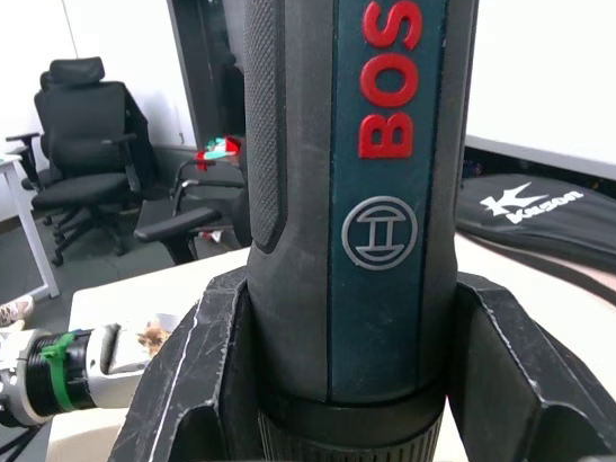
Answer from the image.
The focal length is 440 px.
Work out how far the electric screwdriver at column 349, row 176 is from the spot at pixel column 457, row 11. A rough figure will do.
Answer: Estimated: 1 inch.
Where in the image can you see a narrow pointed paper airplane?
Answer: I don't see any narrow pointed paper airplane in this image.
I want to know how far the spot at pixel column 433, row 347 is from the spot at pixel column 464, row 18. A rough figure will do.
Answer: The distance is about 2 inches.
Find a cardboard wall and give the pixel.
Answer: I don't see a cardboard wall.
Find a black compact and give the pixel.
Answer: No black compact in view, so I can't say.
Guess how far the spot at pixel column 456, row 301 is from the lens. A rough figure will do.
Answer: The depth is 3 inches.
